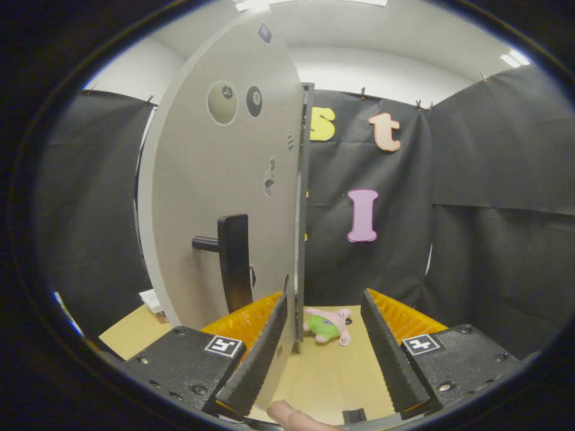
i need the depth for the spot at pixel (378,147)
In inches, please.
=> about 37.8 in
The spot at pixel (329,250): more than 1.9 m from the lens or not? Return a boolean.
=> false
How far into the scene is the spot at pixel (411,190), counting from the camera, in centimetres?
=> about 95.1 cm
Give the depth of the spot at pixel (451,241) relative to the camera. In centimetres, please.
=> about 76.3 cm
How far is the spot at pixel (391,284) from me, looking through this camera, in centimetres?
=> about 101.0 cm
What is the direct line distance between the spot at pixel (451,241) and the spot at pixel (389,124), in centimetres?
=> about 85.3 cm
